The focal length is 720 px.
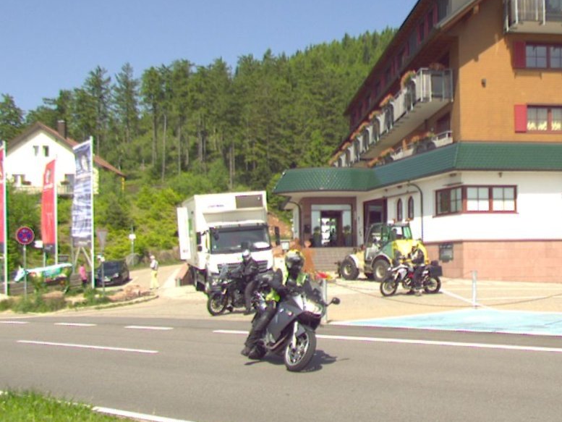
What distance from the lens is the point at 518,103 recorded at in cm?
3302

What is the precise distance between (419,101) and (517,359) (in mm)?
24999

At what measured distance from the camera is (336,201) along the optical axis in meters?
42.7

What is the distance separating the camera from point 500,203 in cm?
3166

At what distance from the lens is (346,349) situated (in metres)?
11.8

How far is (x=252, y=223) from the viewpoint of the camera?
26.7 metres

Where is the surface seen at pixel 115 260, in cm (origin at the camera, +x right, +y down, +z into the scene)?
(-1290, 383, 5827)

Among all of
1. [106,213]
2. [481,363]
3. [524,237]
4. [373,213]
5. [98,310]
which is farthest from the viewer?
[106,213]

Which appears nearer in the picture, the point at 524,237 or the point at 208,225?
the point at 208,225

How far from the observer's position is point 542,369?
906cm

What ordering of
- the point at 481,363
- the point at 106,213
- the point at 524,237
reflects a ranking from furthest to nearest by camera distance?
1. the point at 106,213
2. the point at 524,237
3. the point at 481,363

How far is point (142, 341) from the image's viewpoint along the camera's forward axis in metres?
14.3

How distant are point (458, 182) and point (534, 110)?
221 inches

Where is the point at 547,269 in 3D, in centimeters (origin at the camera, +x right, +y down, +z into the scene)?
(1190, 253, 3122)

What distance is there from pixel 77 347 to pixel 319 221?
98.0 feet

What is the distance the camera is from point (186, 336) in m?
15.1

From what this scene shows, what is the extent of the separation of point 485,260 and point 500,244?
97 cm

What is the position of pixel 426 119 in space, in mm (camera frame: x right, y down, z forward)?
(7773, -4725, 38039)

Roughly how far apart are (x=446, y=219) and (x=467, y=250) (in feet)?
6.27

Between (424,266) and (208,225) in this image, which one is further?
(208,225)

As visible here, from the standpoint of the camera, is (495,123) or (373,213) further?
(373,213)

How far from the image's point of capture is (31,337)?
16058mm

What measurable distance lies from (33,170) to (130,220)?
1403 centimetres
